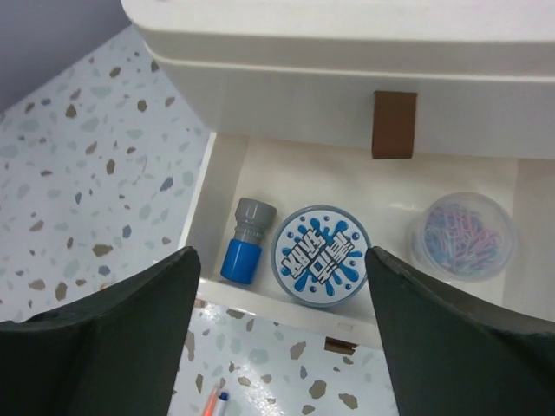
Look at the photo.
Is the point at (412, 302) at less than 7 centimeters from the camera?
no

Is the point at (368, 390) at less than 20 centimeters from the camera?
no

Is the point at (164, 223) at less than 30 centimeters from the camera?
no

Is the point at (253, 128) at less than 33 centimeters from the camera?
yes

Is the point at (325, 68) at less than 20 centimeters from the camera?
yes

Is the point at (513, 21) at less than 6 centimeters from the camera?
no

